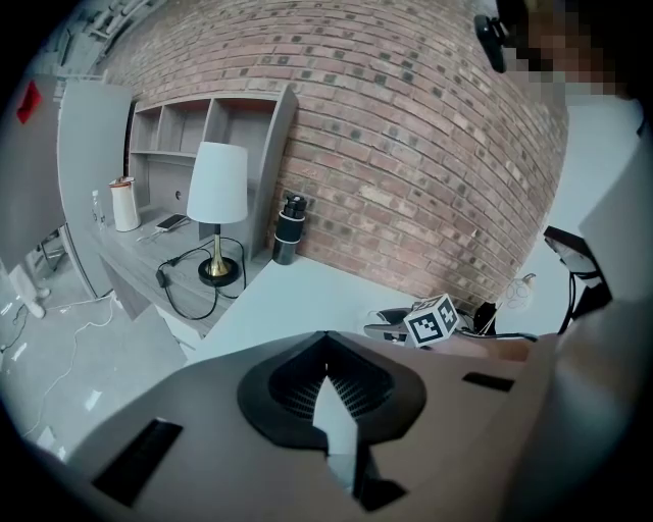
### Under 90 centimeters from the camera, the point at x=331, y=327?
[A] No
[B] Yes
[B] Yes

### Depth reading at the point at x=248, y=267?
[A] 30 centimeters
[B] 53 centimeters
[C] 17 centimeters
[B] 53 centimeters

### Which is the more distant of the point at x=448, y=169 and the point at x=210, y=307?
[A] the point at x=448, y=169
[B] the point at x=210, y=307
[A] the point at x=448, y=169

### From where this photo was taken, how far away is the point at x=371, y=244?
[A] 239 centimeters
[B] 97 centimeters
[C] 61 centimeters
[D] 152 centimeters
[C] 61 centimeters

### Checking: how far is the point at x=298, y=328 from my camera right now?
[A] 17 centimeters
[B] 82 centimeters
[C] 37 centimeters
[C] 37 centimeters

### What is the Euclidean distance between the point at x=448, y=169 and the point at x=210, y=307?
[A] 24 centimeters
[B] 58 centimeters
[C] 37 centimeters
[D] 89 centimeters
[D] 89 centimeters

